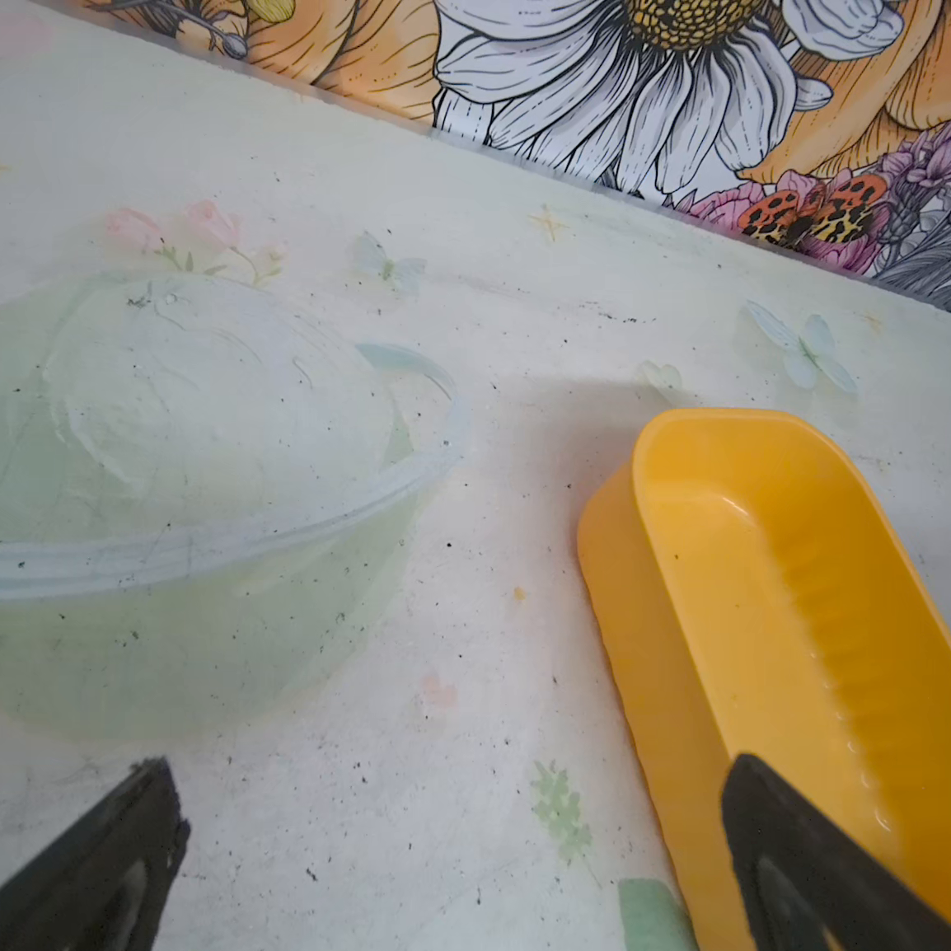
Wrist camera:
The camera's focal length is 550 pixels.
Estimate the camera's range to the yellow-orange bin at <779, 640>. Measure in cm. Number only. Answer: 31.1
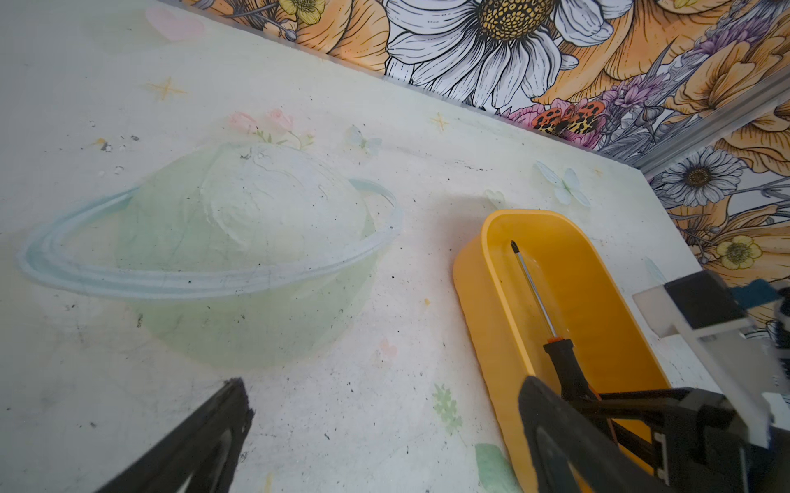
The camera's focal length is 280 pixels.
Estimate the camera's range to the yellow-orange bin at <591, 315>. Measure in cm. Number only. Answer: 30.1
